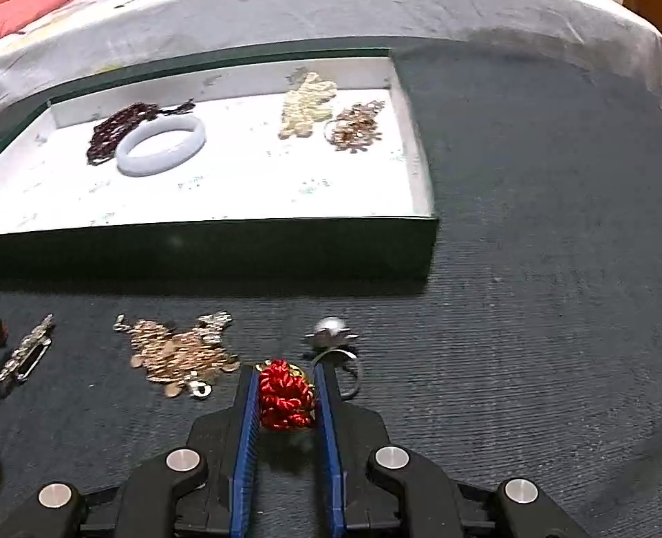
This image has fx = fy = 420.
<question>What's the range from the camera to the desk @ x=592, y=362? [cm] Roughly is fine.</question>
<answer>about 15 centimetres</answer>
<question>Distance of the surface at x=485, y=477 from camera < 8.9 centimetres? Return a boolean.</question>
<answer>false</answer>
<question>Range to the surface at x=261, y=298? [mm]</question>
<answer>about 181 millimetres</answer>
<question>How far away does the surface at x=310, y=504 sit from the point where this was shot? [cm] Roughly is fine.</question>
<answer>about 12 centimetres</answer>
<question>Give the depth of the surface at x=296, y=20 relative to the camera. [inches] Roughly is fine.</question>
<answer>about 19 inches</answer>
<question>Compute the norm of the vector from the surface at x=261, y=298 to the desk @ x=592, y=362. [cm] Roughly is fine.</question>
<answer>about 14 centimetres</answer>
